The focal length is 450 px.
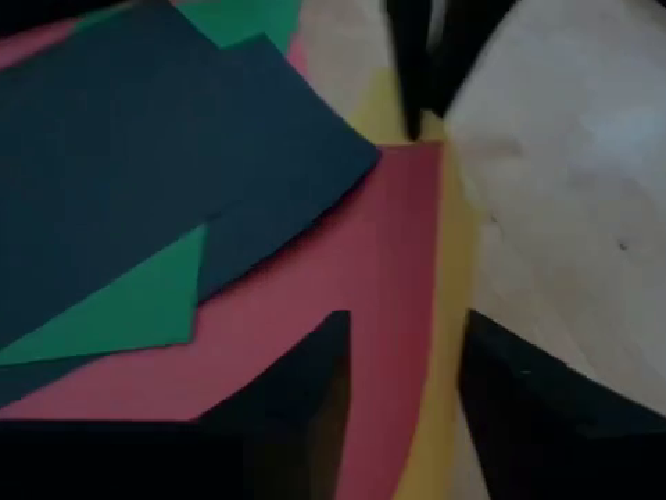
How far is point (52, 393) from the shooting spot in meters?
0.24

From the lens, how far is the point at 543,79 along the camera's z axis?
0.31m

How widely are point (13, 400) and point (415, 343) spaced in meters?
0.21

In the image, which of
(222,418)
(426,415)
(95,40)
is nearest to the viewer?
(222,418)

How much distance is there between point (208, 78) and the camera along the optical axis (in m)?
0.37

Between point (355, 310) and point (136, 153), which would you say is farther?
point (136, 153)

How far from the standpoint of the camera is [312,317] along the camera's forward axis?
0.24 m

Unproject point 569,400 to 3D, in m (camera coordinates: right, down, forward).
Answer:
(0.033, 0.021, 0.061)

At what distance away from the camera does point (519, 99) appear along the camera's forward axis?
30.4 cm

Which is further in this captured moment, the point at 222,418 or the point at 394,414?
the point at 394,414

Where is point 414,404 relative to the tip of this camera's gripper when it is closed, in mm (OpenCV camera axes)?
(21, 52, 97)

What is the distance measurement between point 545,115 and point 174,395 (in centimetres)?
28.1

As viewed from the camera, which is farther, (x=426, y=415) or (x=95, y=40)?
(x=95, y=40)

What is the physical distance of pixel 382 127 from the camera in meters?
0.31

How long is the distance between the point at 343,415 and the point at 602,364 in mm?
166

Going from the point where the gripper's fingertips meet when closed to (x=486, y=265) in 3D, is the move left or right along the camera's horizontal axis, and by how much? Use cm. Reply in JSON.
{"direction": "right", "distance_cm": 6.7}

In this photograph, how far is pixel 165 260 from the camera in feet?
0.90

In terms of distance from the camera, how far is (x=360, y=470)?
0.634 feet

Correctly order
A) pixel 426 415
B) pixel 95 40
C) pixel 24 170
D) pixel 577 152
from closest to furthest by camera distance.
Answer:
1. pixel 426 415
2. pixel 577 152
3. pixel 24 170
4. pixel 95 40

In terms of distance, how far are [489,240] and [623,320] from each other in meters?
0.08

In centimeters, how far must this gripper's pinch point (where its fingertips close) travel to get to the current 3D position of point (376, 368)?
11.5

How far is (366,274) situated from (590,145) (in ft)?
0.54

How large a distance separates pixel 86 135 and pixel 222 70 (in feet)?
0.38

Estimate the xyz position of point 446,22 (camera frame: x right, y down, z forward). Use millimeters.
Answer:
(38, -76, 148)

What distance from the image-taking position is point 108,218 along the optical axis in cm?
30.1

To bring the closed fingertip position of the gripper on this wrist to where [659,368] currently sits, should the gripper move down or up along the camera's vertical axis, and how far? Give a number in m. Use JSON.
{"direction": "down", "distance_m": 0.035}

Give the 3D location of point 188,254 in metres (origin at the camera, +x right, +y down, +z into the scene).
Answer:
(-0.087, 0.003, 0.275)
